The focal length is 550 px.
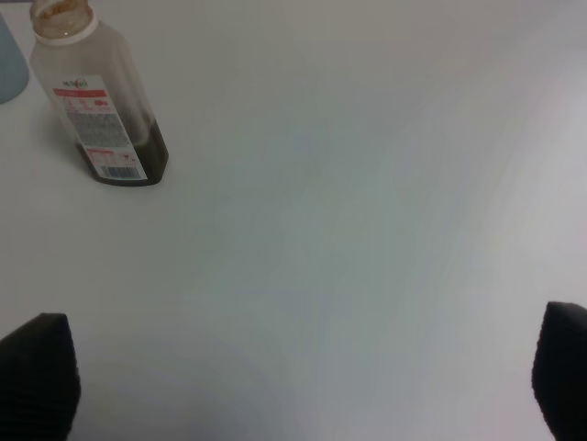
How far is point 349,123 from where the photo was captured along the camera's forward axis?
458 mm

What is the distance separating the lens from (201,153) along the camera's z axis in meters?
0.448

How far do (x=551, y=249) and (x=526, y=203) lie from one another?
0.041 m

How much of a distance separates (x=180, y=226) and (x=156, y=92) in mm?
163

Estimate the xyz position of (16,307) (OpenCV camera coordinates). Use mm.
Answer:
(-181, 55, 367)

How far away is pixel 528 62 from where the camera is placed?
1.610ft

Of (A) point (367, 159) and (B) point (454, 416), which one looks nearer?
(B) point (454, 416)

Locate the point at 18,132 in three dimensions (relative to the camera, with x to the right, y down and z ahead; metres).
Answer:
(-0.233, -0.078, 0.477)

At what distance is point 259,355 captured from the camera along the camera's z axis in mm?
334

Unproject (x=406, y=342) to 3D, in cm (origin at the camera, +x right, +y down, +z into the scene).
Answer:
(6.9, 7.1, 33.3)

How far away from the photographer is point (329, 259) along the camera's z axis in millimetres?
374

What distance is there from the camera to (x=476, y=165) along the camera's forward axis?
1.373 feet

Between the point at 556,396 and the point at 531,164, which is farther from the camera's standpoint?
the point at 531,164

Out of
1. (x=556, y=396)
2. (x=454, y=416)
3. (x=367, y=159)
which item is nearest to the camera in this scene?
(x=556, y=396)

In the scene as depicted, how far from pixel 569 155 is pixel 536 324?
5.99 inches

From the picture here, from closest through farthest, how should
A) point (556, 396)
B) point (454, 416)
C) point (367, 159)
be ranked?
point (556, 396), point (454, 416), point (367, 159)

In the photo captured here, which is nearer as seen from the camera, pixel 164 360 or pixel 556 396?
pixel 556 396

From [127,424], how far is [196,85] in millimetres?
305

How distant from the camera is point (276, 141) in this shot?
45.0 centimetres

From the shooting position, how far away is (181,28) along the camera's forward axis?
0.566m

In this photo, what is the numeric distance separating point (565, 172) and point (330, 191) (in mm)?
172

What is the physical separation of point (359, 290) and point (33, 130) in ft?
1.036

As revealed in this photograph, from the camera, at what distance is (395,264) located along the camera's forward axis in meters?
0.368
